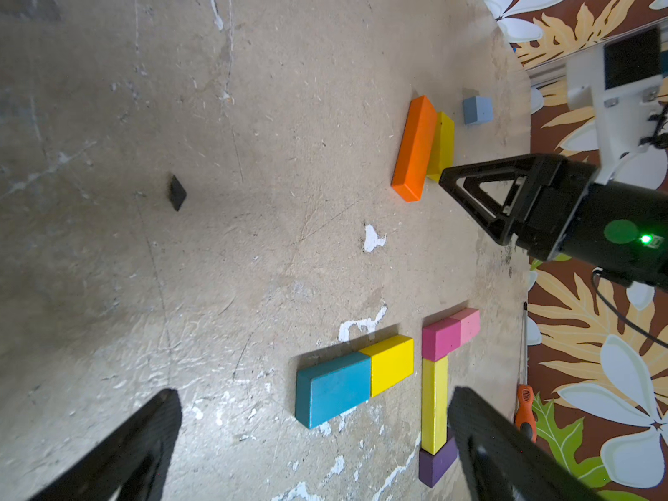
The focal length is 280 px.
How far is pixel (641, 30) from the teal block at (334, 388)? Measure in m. 0.291 m
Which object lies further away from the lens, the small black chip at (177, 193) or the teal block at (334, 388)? the teal block
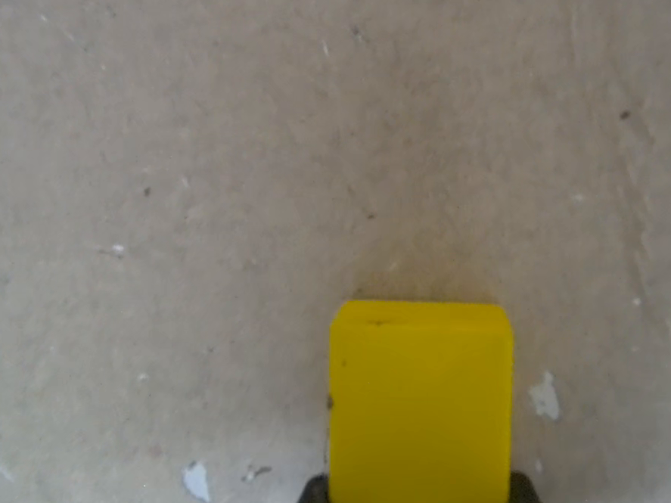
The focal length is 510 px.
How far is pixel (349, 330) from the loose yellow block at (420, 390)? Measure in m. 0.015 m
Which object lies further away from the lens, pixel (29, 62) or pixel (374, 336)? pixel (29, 62)
